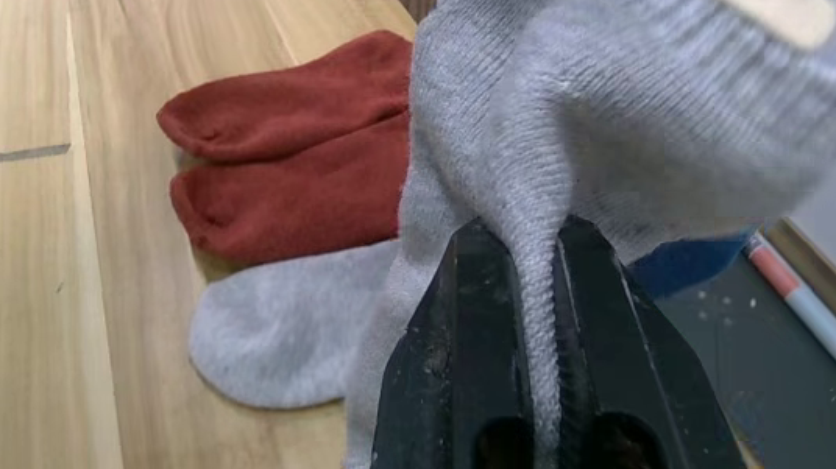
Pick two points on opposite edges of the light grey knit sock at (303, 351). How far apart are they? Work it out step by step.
True size ≈ 7.1 cm
Edge pixels: (286, 260), (313, 404)
Size in pixels = √((313 − 286)² + (404 − 260)²) = 147 px
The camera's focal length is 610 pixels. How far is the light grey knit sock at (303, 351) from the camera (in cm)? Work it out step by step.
Distance = focal length × true size / size in pixels = 610 × 7.1 / 147 = 29.5 cm
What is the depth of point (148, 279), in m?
0.299
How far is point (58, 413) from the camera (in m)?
0.251
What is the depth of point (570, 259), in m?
0.072
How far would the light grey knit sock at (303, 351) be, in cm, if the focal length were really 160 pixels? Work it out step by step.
Distance = focal length × true size / size in pixels = 160 × 7.1 / 147 = 7.7 cm
